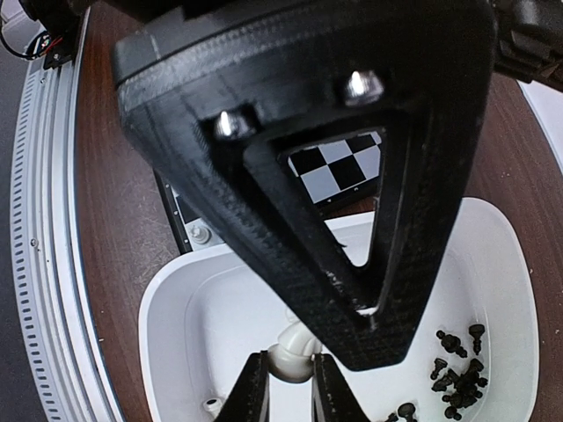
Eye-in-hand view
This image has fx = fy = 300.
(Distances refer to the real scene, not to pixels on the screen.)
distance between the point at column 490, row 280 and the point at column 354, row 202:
17.8 cm.
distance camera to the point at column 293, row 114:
4.3 cm.
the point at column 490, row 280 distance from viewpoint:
26.6 cm.
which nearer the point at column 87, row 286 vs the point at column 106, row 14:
The point at column 87, row 286.
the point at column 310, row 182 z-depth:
30.3 cm.
